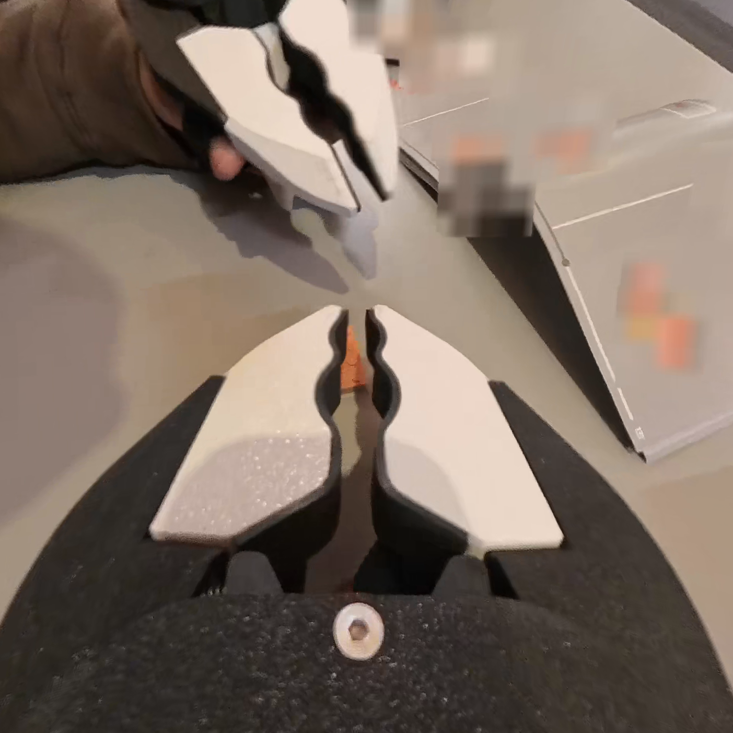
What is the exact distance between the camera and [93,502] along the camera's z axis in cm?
6.9

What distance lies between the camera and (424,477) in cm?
7.5

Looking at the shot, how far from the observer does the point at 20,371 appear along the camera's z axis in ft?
0.649

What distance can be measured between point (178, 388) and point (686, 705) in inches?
7.37

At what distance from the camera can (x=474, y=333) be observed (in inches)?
7.84

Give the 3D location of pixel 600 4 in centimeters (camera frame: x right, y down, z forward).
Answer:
(21.0, -32.6, 35.9)

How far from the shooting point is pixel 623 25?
33.8cm

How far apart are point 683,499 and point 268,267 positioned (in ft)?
0.683

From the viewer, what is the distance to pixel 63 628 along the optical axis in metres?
0.055

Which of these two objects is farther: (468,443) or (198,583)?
(468,443)

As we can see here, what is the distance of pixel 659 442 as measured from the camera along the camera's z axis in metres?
0.168

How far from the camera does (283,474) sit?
75mm

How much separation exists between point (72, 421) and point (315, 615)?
0.180 meters

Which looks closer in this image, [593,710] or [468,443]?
[593,710]

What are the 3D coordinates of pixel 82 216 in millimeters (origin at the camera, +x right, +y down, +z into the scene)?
(-175, -93, 249)

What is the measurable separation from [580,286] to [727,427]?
0.267ft

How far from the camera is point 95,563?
0.061 m

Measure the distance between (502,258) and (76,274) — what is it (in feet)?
0.762

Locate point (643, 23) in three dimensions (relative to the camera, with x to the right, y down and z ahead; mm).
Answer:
(233, -289, 338)

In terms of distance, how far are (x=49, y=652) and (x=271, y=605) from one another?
0.088 ft
